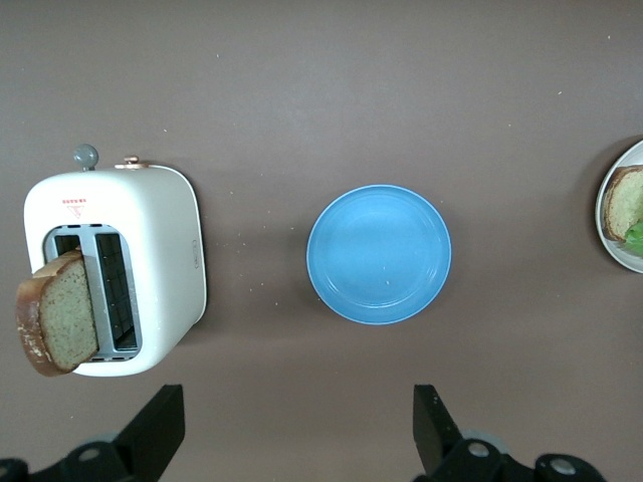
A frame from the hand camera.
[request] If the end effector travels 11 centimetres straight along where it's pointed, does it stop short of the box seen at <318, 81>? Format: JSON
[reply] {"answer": null}
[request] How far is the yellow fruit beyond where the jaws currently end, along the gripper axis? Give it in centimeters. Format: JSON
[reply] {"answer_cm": null}
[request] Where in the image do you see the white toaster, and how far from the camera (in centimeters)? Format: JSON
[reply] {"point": [150, 250], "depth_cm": 40.0}
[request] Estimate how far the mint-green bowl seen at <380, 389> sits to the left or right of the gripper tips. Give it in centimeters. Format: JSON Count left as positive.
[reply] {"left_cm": null}
